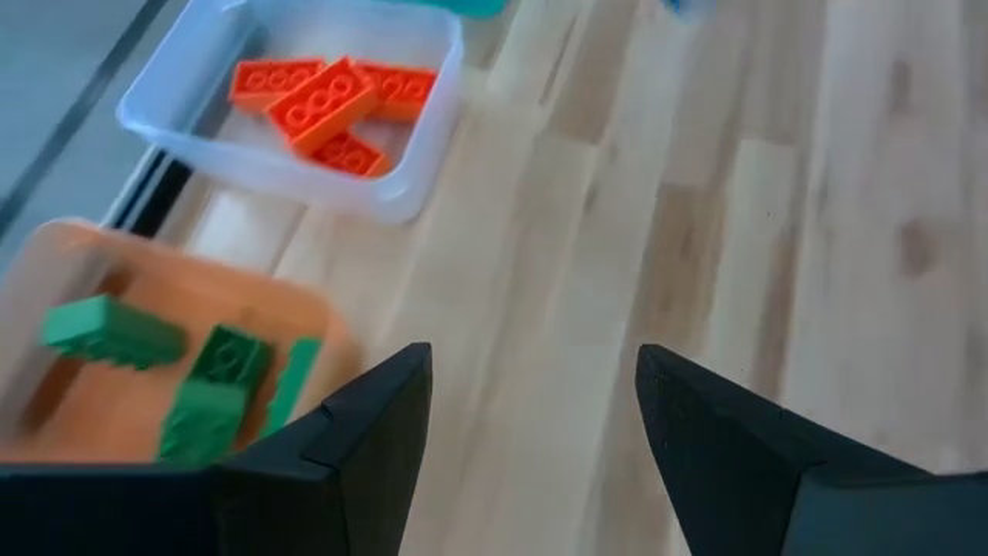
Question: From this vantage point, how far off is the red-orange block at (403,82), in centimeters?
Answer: 33.4 centimeters or so.

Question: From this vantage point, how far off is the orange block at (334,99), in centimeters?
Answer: 31.6 centimeters or so.

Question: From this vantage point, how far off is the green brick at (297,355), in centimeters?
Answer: 26.4 centimeters or so.

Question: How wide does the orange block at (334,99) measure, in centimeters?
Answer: It measures about 3.9 centimeters.

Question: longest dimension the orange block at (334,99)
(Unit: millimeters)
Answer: It comes to about 64 millimeters.

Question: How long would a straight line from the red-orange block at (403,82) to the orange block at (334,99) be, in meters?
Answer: The distance is about 0.048 meters.

